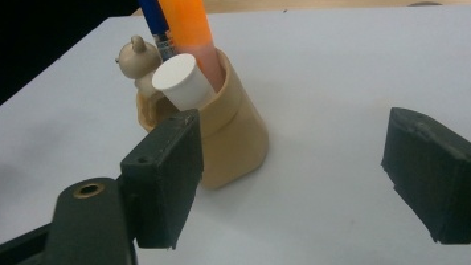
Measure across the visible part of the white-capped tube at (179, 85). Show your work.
Real size ≈ 2.3 cm
Opposite edges: (164, 95), (202, 72)
Size in the image = sqrt((202 - 164)^2 + (95 - 72)^2) = 44 px
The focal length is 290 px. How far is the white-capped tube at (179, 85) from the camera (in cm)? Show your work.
Depth = focal length * real size / size in the image = 290 * 2.3 / 44 = 15.2 cm
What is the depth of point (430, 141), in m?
0.078
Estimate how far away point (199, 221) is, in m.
0.205
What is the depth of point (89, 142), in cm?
31.1
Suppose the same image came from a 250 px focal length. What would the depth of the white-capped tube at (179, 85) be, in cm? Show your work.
Depth = focal length * real size / size in the image = 250 * 2.3 / 44 = 13.1 cm
